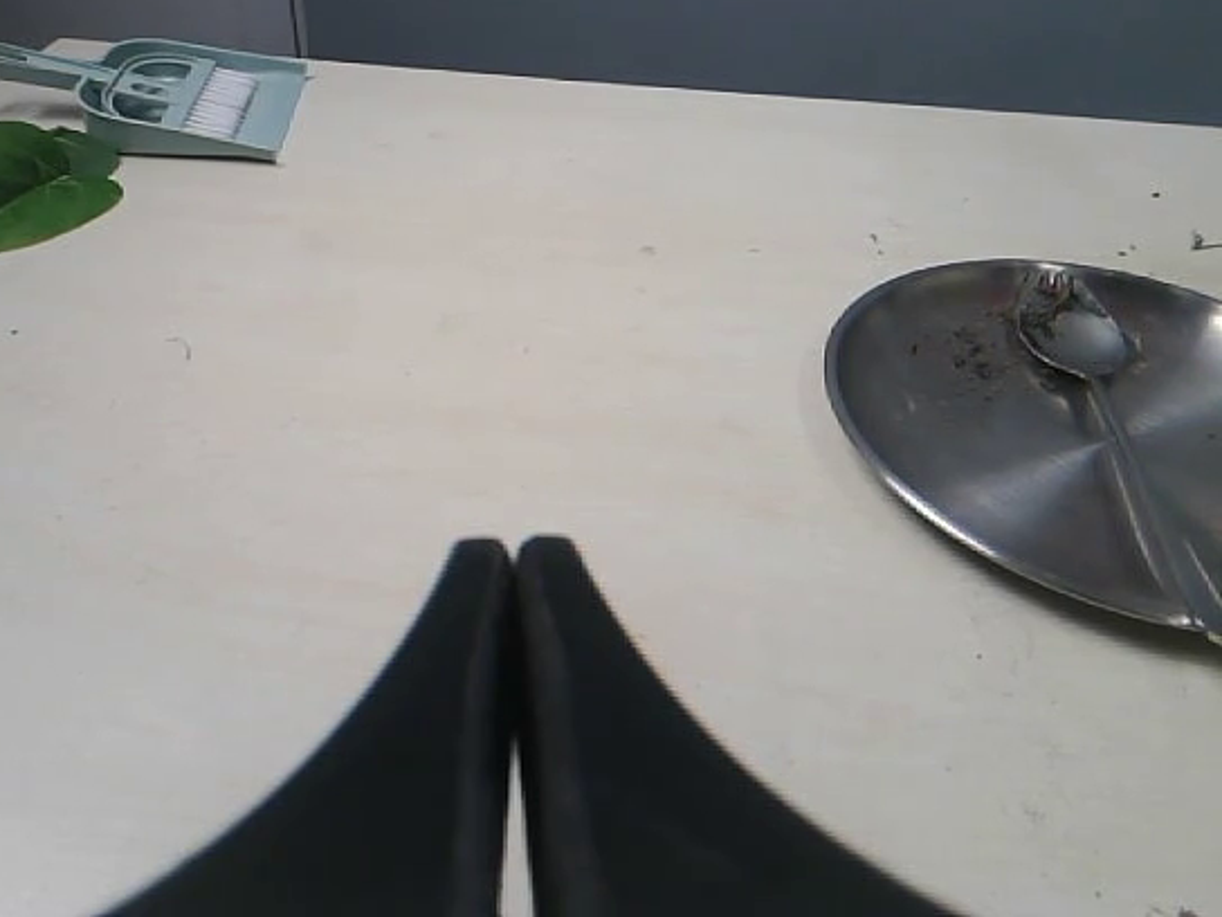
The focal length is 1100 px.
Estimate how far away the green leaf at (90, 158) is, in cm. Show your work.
True size ~ 3.1 cm
Endpoints: (59, 143), (113, 170)
Size in the image = sqrt((113 - 59)**2 + (170 - 143)**2) = 60 px
Depth = focal length * true size / size in the image = 1100 * 3.1 / 60 = 56.8 cm
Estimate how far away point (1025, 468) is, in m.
0.389
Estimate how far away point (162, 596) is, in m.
0.343
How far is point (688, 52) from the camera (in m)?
0.941
